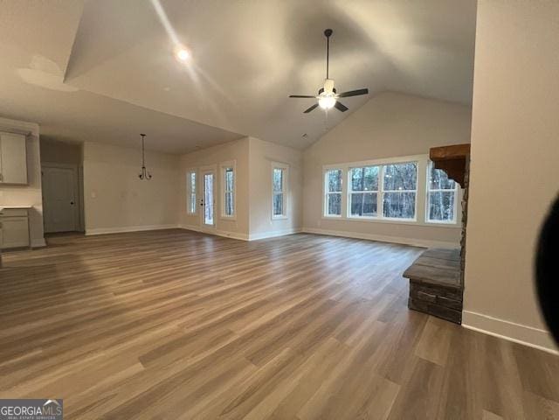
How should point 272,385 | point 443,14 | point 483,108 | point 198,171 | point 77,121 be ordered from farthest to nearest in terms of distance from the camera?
point 198,171
point 77,121
point 443,14
point 483,108
point 272,385

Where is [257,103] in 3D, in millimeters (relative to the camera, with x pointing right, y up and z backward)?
(-454, 2162, -4598)

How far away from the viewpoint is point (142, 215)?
7.27 meters

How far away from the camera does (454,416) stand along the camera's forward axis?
1040mm

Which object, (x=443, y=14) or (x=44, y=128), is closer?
(x=443, y=14)

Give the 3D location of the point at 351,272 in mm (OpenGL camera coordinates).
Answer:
(1013, -878, -3172)

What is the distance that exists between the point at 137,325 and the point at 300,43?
4.07 meters

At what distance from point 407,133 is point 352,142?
4.30 feet

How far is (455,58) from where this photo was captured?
123 inches

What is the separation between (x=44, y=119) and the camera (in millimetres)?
4488

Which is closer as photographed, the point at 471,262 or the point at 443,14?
the point at 471,262

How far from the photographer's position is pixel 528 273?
61.8 inches

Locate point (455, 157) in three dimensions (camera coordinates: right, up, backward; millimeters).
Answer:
(1523, 457, -1953)

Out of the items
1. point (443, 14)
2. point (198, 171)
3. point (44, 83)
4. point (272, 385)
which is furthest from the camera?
point (198, 171)

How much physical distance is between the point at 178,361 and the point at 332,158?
6.00 meters

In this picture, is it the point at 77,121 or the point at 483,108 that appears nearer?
the point at 483,108

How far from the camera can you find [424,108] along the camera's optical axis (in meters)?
4.94

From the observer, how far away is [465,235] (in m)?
1.90

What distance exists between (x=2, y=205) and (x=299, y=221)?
6.66 m

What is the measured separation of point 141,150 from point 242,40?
5.53 meters

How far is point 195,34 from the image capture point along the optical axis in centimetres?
292

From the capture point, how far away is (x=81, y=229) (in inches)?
276

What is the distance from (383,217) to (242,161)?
151 inches
